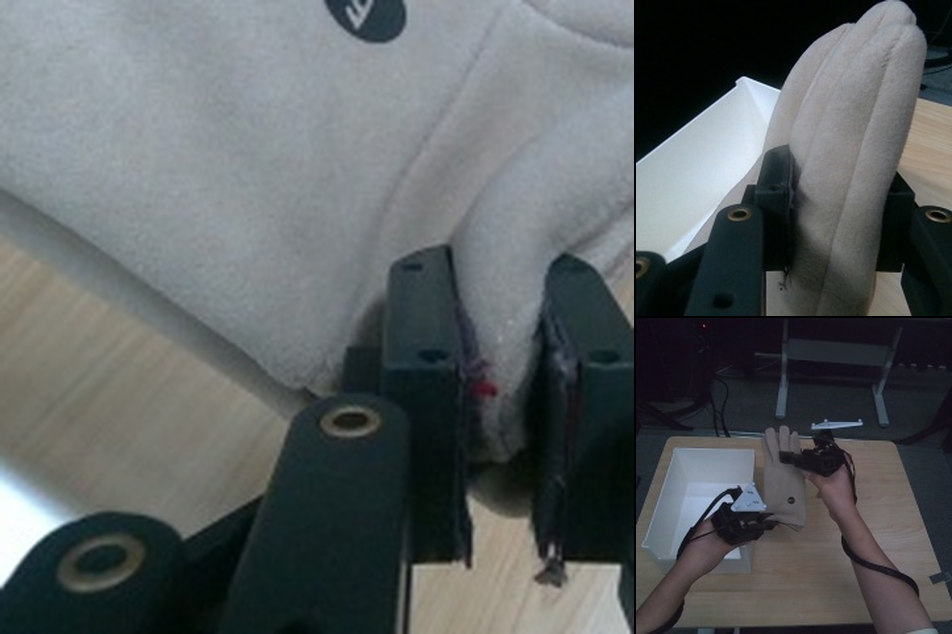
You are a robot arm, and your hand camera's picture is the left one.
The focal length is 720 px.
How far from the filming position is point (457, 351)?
0.081m

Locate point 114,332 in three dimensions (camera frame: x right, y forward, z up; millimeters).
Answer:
(-90, 341, -6)

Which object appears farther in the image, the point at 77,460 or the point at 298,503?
the point at 77,460

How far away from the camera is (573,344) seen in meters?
0.079

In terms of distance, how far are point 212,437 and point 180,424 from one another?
0.016 meters

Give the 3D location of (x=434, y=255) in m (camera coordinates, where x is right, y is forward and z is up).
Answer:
(0.020, 0.117, 0.010)

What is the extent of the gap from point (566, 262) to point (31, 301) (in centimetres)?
30.3

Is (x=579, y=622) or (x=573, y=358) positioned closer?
(x=573, y=358)

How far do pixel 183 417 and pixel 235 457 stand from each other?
0.030m

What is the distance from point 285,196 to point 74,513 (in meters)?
0.211

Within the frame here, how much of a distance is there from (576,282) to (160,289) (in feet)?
0.224

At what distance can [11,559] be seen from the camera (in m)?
0.293

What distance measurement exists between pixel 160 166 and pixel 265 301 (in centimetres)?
3.0

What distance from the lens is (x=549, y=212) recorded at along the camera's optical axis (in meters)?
0.109

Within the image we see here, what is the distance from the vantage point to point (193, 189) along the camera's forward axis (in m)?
0.128

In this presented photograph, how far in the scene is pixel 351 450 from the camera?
0.225ft

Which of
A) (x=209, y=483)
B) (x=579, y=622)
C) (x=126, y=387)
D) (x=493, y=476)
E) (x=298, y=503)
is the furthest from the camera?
(x=126, y=387)

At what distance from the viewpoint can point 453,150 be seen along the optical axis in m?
0.144

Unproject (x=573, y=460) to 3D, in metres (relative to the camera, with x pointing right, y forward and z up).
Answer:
(0.029, 0.078, -0.016)

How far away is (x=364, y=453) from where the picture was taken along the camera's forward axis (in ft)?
0.223

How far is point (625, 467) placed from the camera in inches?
3.01

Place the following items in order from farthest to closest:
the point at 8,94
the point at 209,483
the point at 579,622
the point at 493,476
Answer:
the point at 209,483, the point at 579,622, the point at 8,94, the point at 493,476

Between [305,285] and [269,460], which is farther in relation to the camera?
[269,460]
